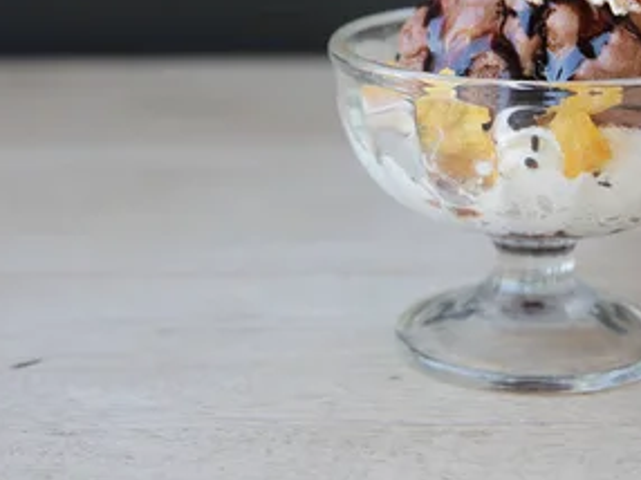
<question>From this vantage point, how far off is the ice cream dessert in glass?</question>
<answer>56.2 cm</answer>
<question>Looking at this photo, what's the depth of the glass foot base?</question>
<answer>60.2 cm</answer>
<question>Estimate depth: the chocolate ice cream scoop.</question>
<answer>59.5 cm</answer>
<question>How much distance separates the camera from the yellow fruit piece at (456, 135)?</question>
<answer>57.0 cm</answer>
<question>Estimate the distance from the camera to the point at (158, 252).</question>
<answer>68.2 cm</answer>
<question>Work out how far the point at (583, 306) is from the camera's viewpoint.</question>
<answer>61.6 cm</answer>
<question>What's the distance to the point at (153, 268) from the camera position?</question>
<answer>66.8 cm</answer>
